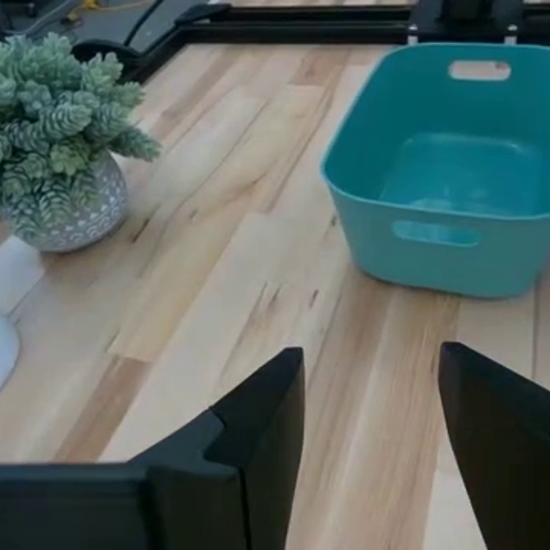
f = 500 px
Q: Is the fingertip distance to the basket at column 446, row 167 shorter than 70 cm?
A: Yes
